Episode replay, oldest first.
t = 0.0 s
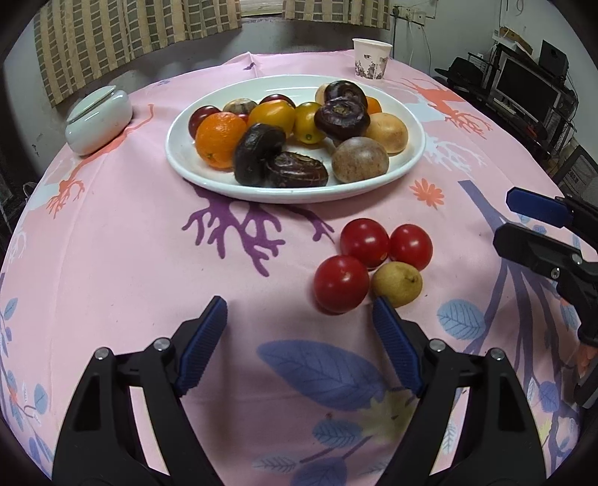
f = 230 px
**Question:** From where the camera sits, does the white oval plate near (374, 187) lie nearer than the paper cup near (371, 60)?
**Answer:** yes

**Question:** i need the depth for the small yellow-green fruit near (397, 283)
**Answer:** Somewhere near 4.2 inches.

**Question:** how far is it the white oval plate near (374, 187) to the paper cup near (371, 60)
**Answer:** Approximately 12.6 inches.

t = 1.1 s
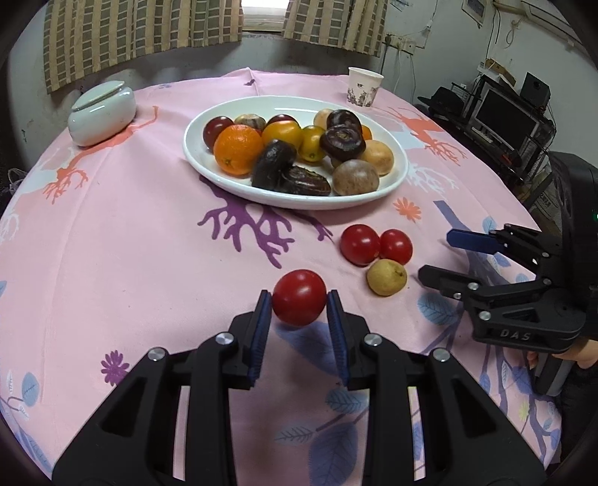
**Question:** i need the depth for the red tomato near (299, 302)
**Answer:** It's 4.3 inches away.

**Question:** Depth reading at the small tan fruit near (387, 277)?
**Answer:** 5.5 inches.

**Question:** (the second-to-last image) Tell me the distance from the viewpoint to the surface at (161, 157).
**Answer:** Depth: 7.7 inches.

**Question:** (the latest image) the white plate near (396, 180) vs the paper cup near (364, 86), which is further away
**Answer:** The paper cup lies farther out.

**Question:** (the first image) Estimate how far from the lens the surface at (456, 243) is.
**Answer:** 5.7 inches, roughly.

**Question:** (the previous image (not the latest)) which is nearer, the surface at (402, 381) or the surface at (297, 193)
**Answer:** The surface at (402, 381), it seems.

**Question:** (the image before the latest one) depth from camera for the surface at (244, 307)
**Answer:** Somewhere near 4.9 inches.

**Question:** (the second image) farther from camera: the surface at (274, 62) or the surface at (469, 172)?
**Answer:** The surface at (274, 62) is further.

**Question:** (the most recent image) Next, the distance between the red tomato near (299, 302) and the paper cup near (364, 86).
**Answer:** About 16.5 inches.

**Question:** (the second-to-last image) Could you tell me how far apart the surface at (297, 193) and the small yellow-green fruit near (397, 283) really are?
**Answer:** ~2.8 inches

